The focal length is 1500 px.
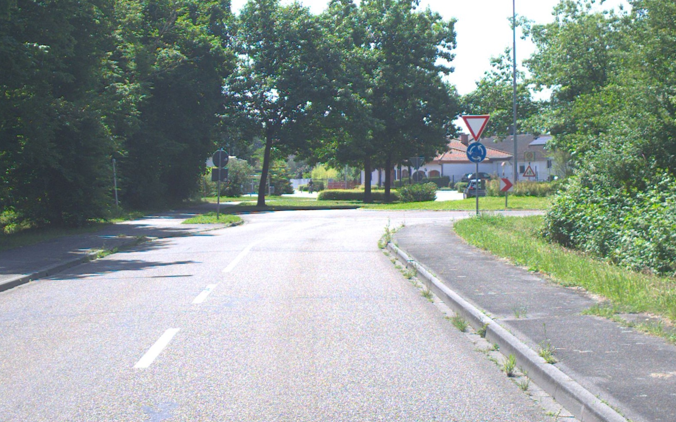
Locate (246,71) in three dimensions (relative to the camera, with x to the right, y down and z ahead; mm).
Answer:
(-4302, -6513, 70361)

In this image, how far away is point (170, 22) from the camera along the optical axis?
216 ft

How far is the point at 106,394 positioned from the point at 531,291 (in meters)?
8.52

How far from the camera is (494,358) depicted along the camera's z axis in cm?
1255

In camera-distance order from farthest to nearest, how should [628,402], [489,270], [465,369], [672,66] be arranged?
[672,66] > [489,270] > [465,369] > [628,402]

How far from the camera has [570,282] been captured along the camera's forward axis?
18.6 metres

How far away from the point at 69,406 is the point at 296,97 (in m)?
59.5

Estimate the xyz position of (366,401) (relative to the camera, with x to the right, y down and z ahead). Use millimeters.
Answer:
(196, 1292, 10228)

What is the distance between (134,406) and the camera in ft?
32.4

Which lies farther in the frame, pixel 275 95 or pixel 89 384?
pixel 275 95

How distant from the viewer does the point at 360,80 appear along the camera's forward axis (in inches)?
2758

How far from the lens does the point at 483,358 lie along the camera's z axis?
1257 cm

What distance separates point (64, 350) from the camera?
13214 mm

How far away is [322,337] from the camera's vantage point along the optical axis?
14223 mm

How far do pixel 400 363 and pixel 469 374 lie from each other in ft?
2.62

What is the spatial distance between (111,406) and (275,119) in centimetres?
6519

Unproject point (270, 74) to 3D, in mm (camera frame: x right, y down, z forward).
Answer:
(-3138, -6360, 70018)

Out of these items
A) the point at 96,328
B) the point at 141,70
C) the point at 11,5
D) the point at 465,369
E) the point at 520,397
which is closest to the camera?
the point at 520,397

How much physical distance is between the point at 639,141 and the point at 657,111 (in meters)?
2.59

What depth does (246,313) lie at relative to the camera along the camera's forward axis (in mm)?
16391

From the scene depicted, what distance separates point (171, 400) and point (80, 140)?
126ft

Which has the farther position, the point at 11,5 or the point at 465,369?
the point at 11,5

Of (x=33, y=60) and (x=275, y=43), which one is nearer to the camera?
(x=33, y=60)
